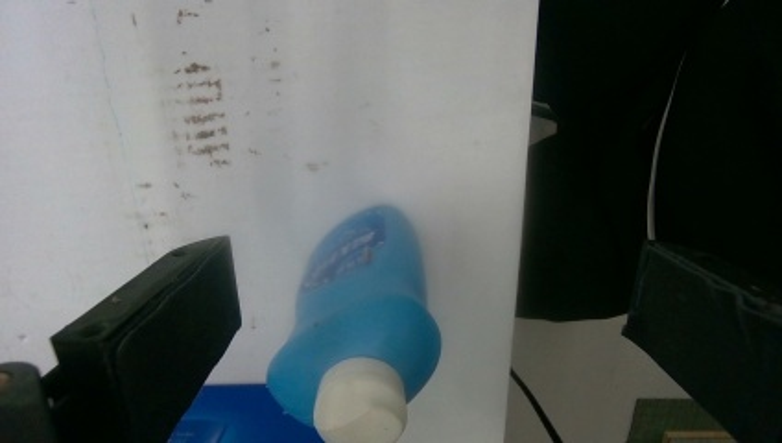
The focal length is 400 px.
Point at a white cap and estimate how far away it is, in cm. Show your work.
Location: (360, 401)
Edge pixels: (316, 400), (404, 400)
Apparent size = 404 − 316 = 88 px
True size ≈ 3.0 cm
Depth = focal length × true size / apparent size = 400 × 3.0 / 88 = 13.6 cm
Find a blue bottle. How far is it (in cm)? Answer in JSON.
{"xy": [355, 364], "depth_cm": 14.4}
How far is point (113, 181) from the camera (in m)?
0.296
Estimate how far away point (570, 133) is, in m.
0.354
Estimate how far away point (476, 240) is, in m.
0.321
